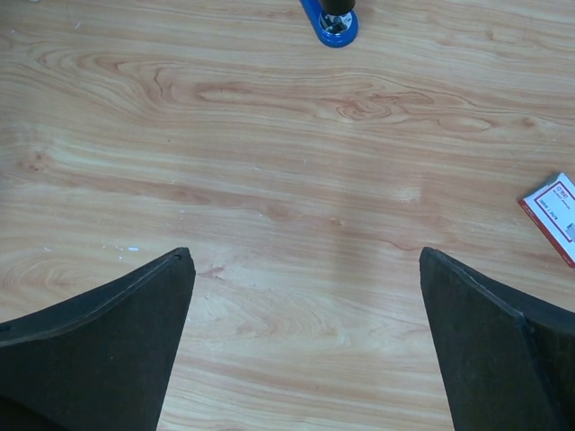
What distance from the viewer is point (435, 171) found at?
31.8 centimetres

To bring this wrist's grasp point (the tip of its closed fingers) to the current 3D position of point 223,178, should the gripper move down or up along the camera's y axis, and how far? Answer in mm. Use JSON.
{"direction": "up", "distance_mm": 50}

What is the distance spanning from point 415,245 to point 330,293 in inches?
3.19

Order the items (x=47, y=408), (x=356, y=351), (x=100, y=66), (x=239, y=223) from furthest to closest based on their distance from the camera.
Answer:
(x=100, y=66), (x=239, y=223), (x=356, y=351), (x=47, y=408)

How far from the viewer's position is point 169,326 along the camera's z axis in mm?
127

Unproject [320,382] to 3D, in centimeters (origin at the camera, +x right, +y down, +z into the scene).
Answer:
(2.7, 13.6, 31.3)

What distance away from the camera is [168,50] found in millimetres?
357

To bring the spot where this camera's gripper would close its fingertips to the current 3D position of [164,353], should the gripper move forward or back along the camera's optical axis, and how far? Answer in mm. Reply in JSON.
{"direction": "back", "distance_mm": 27}

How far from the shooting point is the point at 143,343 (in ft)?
0.351

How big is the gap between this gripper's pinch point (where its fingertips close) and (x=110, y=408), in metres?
0.078

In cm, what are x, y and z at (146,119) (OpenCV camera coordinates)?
(-12.6, -8.6, 35.2)

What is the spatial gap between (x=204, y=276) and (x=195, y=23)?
0.230 meters

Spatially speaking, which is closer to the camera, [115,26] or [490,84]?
[490,84]

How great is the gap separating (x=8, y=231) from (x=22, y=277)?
0.146 ft

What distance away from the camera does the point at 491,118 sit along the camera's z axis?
0.317 meters

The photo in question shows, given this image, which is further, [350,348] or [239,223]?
[239,223]

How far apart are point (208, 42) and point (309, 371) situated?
301 millimetres

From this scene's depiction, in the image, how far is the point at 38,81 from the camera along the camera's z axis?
0.369 m

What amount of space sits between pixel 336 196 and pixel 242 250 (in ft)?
0.303

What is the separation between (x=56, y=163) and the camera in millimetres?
358

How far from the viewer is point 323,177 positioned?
32.9 centimetres

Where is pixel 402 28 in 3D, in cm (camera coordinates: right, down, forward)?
(10.2, -16.6, 33.3)

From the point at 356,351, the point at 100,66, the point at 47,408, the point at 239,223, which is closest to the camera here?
the point at 47,408

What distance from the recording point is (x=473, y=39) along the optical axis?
325 millimetres

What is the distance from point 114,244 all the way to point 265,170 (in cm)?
14.8

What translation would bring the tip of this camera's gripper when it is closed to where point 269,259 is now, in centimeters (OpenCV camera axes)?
(-1.6, 2.0, 17.8)
